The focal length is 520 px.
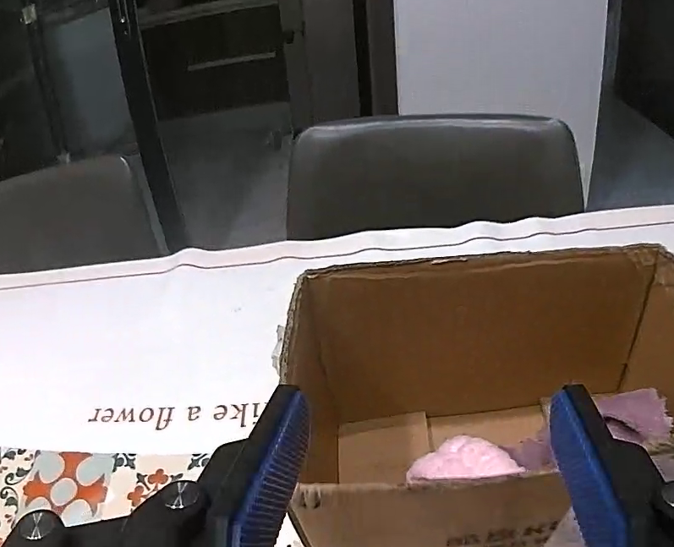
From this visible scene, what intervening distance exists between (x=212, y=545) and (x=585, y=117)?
59.54 inches

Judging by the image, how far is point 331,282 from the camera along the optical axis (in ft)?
0.997

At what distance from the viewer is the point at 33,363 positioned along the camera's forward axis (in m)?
0.495

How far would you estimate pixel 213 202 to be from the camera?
2.259 meters

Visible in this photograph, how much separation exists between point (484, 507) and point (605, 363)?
0.654ft

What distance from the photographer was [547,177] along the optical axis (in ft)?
1.951

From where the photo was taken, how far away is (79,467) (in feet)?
1.254

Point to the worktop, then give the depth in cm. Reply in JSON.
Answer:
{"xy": [39, 331], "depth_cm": 53.8}

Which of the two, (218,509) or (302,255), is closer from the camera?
(218,509)

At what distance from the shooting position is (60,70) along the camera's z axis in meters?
1.359

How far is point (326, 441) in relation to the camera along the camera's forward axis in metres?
0.325

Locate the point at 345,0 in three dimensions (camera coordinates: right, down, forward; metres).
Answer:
(-0.001, -0.735, 1.274)

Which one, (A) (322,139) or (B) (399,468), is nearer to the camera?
(B) (399,468)

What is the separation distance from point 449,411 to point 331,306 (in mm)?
131

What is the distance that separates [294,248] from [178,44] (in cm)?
292.5

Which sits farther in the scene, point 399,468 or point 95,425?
point 95,425

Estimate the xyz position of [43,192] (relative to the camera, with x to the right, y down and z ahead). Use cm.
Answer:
(-41.8, -10.8, 64.4)

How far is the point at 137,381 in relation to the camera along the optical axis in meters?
0.459
